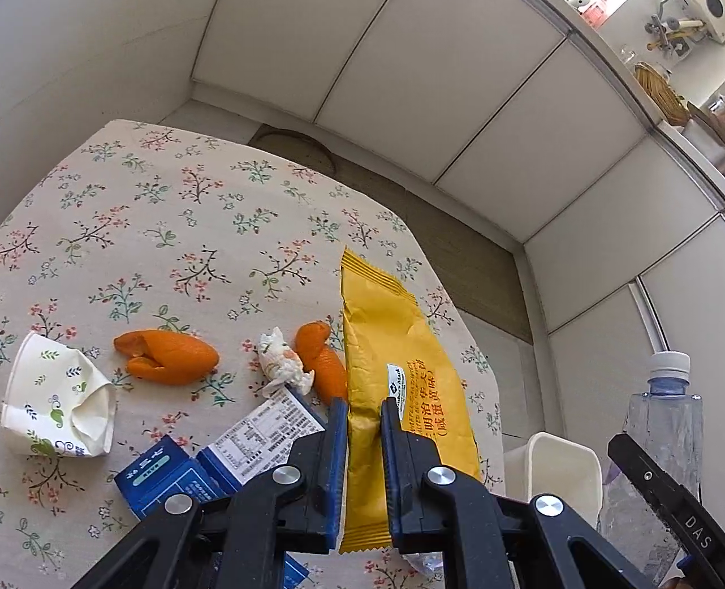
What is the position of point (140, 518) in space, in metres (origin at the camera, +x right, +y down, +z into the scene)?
(-0.135, 0.130, 0.145)

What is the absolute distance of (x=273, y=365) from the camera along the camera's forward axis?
0.26m

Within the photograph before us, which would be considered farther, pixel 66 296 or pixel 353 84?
pixel 353 84

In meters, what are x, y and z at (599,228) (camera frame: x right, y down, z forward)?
(0.698, -0.210, 0.852)

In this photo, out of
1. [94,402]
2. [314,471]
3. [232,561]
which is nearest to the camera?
[232,561]

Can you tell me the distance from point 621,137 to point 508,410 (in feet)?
2.90

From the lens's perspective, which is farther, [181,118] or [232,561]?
[181,118]

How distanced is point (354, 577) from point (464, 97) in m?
1.00

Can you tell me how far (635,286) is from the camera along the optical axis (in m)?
0.68

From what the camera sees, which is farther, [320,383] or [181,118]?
[181,118]

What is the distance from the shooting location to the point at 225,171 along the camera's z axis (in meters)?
0.37

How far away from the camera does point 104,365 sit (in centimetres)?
21.5

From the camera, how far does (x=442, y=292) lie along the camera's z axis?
0.47m

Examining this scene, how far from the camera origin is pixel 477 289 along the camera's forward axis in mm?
997

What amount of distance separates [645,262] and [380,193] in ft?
2.54

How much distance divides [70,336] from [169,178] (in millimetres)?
204

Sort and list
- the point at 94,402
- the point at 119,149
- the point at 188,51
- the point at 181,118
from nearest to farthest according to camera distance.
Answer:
1. the point at 94,402
2. the point at 119,149
3. the point at 188,51
4. the point at 181,118

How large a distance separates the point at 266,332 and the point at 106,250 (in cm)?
17.7

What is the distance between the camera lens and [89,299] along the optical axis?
0.23 metres

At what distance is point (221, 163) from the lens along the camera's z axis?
0.37 m

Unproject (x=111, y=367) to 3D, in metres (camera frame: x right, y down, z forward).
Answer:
(-0.198, 0.053, 0.218)

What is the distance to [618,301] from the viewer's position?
72.0cm

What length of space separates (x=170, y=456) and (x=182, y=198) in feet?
0.85
